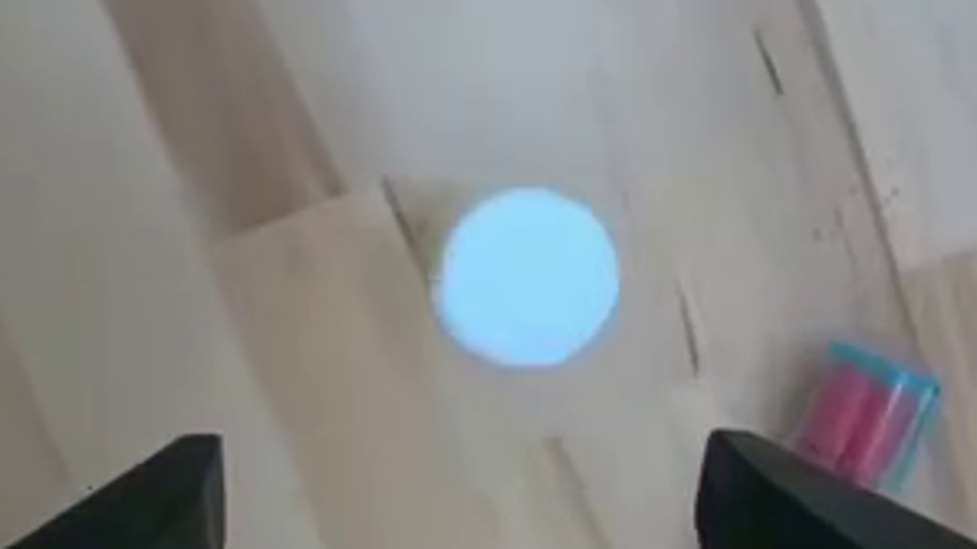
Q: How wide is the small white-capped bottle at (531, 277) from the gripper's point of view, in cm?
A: 2.7 centimeters
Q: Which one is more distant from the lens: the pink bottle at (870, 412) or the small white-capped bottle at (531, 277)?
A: the pink bottle
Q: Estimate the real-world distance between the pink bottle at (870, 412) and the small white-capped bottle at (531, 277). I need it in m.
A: 0.100 meters
